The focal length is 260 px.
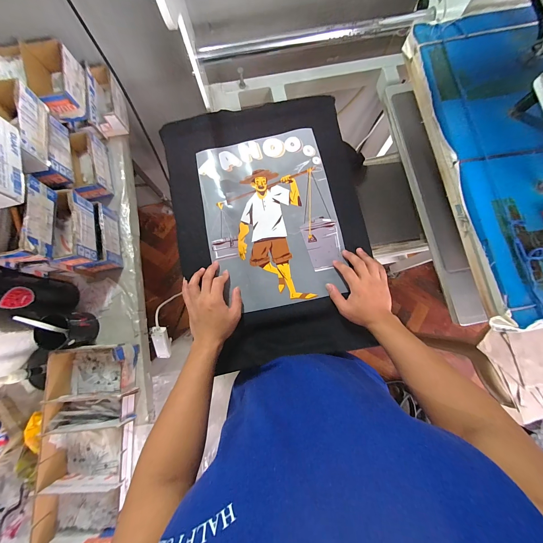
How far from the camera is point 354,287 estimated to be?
1.622ft

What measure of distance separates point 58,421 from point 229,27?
1.092 metres

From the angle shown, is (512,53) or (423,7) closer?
(512,53)

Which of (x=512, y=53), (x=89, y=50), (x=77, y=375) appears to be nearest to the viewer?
(x=512, y=53)

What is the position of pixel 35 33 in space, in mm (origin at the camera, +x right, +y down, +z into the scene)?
(-586, -591, 633)

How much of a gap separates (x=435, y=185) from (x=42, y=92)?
98.7 cm

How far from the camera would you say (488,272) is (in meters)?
0.438

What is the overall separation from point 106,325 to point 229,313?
0.390 metres

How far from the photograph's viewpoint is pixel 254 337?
539 millimetres

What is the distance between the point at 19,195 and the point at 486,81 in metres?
0.873

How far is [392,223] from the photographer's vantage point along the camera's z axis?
67.4 cm

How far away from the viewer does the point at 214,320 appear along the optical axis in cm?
47.3

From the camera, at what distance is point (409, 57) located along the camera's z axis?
52.9cm

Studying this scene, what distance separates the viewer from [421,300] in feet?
4.849

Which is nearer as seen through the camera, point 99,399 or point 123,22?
point 99,399

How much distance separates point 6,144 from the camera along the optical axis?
17.29 inches

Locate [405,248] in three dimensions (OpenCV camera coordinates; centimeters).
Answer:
(34.4, -5.9, 65.5)

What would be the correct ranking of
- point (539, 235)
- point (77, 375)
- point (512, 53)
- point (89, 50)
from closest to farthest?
point (539, 235) < point (512, 53) < point (77, 375) < point (89, 50)

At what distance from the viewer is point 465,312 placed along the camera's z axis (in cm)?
53.7

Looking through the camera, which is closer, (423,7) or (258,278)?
(258,278)

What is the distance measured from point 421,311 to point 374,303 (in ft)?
3.816

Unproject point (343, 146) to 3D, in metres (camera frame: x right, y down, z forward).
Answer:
(0.170, -0.296, 0.606)

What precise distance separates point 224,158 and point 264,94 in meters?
0.337
